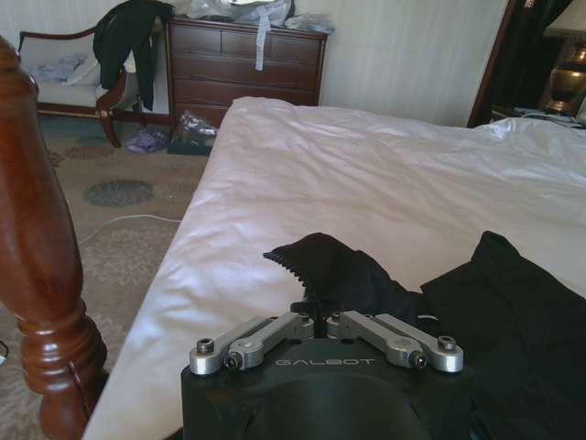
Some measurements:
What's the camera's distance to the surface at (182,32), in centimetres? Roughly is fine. Depth: 258 centimetres.
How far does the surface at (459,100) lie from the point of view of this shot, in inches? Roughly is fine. About 136 inches from the camera.
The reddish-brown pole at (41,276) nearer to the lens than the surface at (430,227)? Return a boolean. true
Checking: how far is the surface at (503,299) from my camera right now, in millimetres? 365 millimetres.
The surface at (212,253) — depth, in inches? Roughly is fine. 19 inches, roughly.
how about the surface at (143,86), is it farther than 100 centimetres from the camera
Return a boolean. true
